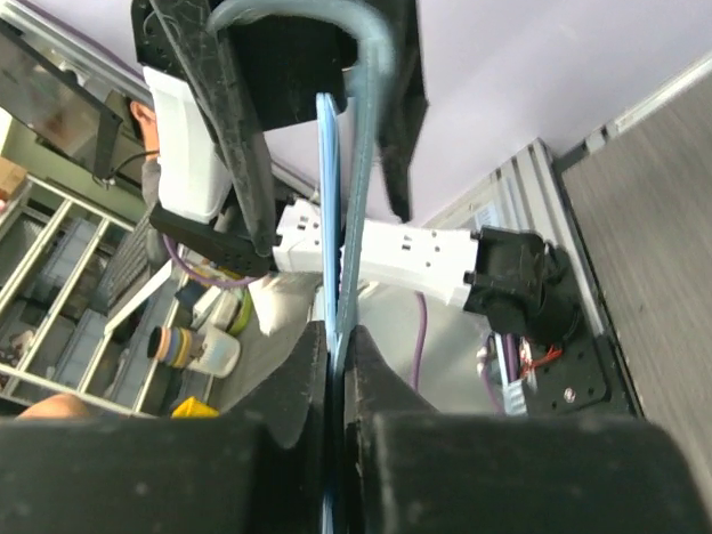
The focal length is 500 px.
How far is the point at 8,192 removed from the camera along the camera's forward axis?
361.7cm

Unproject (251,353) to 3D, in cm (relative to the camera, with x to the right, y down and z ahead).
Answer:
(-76.1, 62.9, 357.6)

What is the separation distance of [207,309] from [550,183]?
11.740 feet

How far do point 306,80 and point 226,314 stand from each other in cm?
387.0

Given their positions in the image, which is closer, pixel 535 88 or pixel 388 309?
pixel 535 88

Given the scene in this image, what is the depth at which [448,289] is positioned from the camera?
46.5 centimetres

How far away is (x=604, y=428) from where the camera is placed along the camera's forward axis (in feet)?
0.111

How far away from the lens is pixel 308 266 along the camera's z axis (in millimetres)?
486

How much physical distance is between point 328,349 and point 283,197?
0.401 meters

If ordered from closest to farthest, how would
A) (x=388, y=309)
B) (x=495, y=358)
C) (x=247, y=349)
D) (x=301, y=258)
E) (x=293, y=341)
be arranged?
(x=301, y=258)
(x=495, y=358)
(x=388, y=309)
(x=293, y=341)
(x=247, y=349)

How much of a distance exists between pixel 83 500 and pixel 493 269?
456 mm

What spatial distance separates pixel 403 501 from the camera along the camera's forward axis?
0.102ft

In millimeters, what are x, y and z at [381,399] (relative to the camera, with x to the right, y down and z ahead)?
(4, 23, 85)

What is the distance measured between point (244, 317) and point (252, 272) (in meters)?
3.540

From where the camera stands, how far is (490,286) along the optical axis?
0.451m

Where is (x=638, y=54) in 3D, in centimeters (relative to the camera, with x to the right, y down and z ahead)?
(35.5, -26.7, 62.4)

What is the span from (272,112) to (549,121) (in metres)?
0.604

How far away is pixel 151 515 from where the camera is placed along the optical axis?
3.0 centimetres

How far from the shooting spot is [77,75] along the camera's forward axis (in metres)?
0.664

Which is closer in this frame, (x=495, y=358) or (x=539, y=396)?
(x=539, y=396)

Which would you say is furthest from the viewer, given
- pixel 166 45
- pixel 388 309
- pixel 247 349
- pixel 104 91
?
pixel 247 349

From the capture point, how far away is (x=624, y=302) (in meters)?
0.495

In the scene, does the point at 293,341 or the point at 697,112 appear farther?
the point at 293,341
